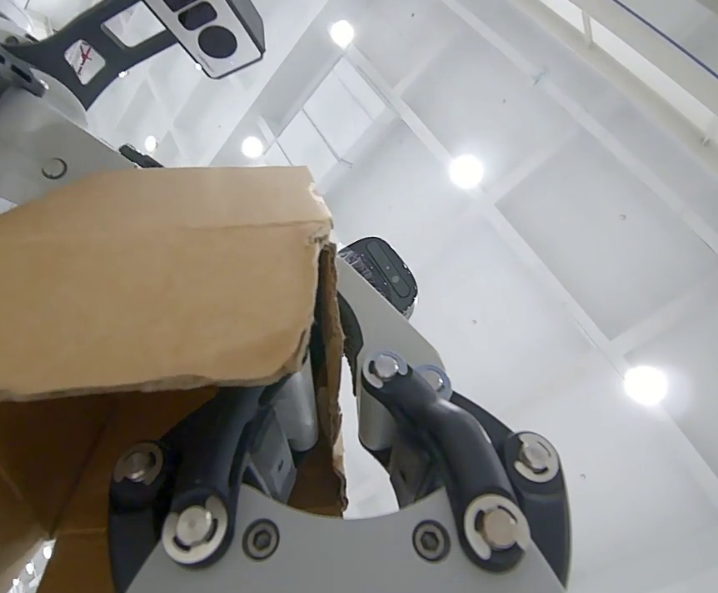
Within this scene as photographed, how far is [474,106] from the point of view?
16.779 feet

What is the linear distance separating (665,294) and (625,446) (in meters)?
1.679

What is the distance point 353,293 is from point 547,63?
18.927 feet

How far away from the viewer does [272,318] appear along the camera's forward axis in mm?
66

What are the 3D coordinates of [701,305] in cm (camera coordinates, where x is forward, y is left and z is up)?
(399.1, -346.1, -9.9)

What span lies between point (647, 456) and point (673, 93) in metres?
3.701

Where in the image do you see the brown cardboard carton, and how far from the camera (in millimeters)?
(76, 280), 69 millimeters

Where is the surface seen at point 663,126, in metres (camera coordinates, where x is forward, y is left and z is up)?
(3.849, -3.084, 1.706)

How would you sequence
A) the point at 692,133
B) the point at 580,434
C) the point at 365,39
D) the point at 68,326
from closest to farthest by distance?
the point at 68,326
the point at 692,133
the point at 580,434
the point at 365,39

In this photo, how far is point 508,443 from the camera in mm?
81

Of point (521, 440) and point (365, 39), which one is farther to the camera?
point (365, 39)

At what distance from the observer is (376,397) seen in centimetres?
9.0

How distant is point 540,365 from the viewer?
4690mm

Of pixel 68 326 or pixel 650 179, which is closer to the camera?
pixel 68 326

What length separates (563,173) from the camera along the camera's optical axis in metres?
4.588

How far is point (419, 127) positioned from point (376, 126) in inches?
25.31

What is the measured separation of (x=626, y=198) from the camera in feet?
14.112

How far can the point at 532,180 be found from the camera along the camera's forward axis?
187.01 inches
